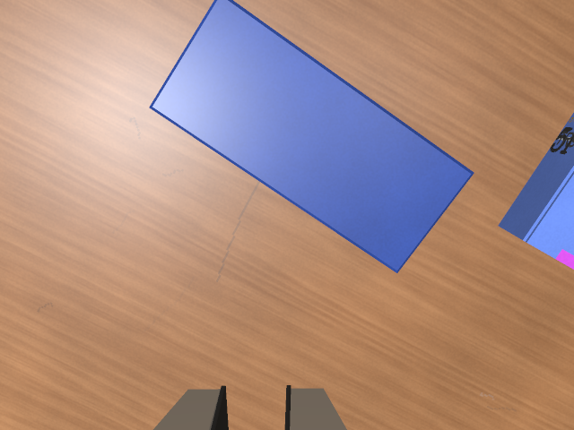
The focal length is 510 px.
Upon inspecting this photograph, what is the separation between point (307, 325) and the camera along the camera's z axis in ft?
0.614

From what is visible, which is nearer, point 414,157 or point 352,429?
point 414,157

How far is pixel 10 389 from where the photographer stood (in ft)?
0.633

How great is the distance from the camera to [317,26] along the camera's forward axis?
0.540 ft

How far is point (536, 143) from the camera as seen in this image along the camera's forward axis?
0.173 metres

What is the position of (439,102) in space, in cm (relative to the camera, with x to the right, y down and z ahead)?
(5.1, -3.8, 17.0)

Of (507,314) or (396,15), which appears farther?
(507,314)

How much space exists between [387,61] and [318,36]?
0.078ft

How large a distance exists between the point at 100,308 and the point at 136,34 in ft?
0.320

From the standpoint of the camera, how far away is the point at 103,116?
0.560 feet

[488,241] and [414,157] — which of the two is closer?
[414,157]

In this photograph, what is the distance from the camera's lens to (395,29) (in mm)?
165

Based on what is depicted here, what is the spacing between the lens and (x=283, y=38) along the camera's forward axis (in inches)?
5.65

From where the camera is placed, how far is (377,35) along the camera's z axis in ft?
0.542

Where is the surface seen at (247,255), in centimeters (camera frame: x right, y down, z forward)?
(-1.4, 1.5, 18.1)

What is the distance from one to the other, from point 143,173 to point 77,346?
0.071 m

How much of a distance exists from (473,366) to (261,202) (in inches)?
3.97

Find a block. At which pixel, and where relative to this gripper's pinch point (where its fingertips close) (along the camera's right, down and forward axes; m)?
(308, 134), offset (0.012, -0.060, 0.053)
